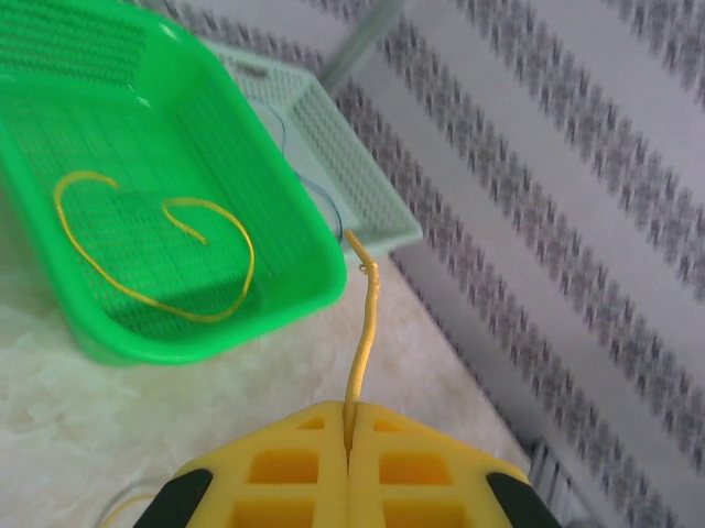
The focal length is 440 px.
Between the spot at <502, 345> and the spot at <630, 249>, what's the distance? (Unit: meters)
0.240 meters

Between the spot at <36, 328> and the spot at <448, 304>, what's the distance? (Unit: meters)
0.603 meters

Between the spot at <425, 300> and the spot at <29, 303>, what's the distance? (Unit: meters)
0.600 meters

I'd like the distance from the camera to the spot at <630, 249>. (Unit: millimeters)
596 millimeters

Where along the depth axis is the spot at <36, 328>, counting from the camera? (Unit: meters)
0.312 meters

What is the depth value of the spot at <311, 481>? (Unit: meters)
0.072 meters

